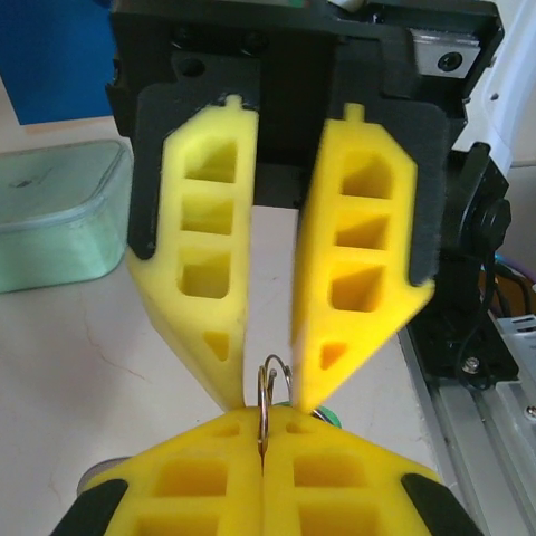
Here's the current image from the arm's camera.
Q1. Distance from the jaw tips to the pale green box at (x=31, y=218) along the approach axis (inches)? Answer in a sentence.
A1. Along the tool axis, the pale green box at (x=31, y=218) sits beyond the tool tip by 14 inches.

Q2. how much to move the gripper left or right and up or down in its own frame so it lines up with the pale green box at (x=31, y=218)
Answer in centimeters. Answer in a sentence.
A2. The in-plane displacement from the gripper axis to the pale green box at (x=31, y=218) amounts to 24 centimeters to the left and 8 centimeters down.

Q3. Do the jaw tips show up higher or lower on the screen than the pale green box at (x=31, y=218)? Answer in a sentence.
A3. In the picture, the jaw tips appear lower than the pale green box at (x=31, y=218).

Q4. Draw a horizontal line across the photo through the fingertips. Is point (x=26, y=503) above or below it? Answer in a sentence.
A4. Point (x=26, y=503) appears below the fingertips in the photo.

